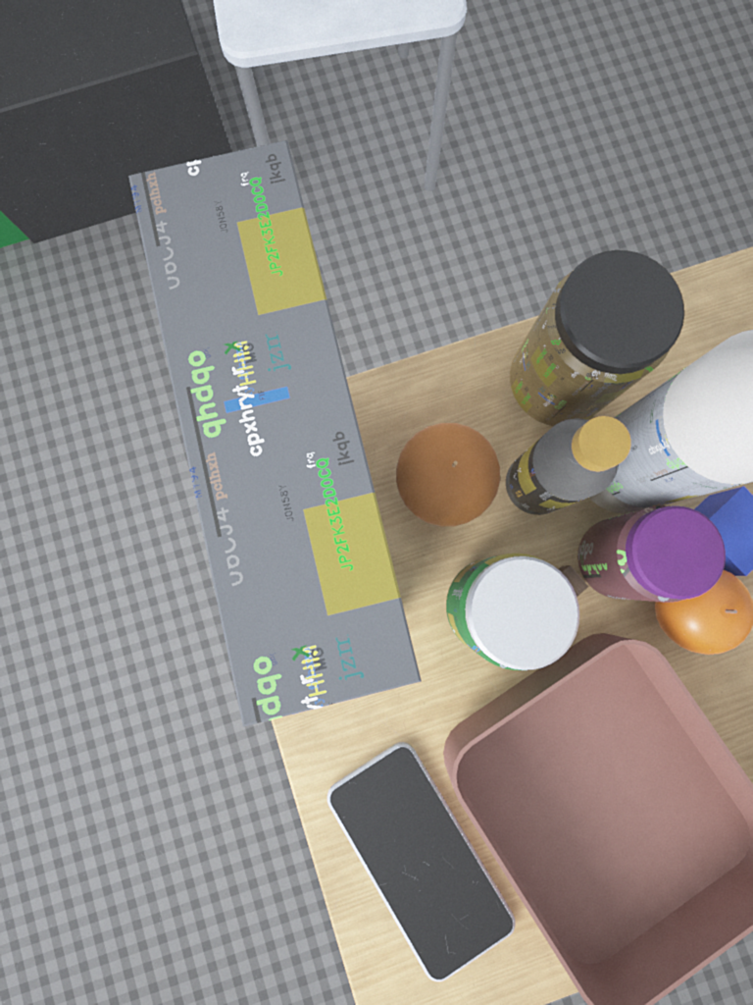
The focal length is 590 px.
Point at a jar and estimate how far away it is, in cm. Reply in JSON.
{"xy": [514, 610], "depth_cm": 37.2}
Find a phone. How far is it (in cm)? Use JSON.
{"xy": [421, 861], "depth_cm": 44.2}
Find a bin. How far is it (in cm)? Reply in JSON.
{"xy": [613, 818], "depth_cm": 45.1}
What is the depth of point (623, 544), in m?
0.394
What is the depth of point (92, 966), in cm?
126.3
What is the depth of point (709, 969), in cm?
125.9
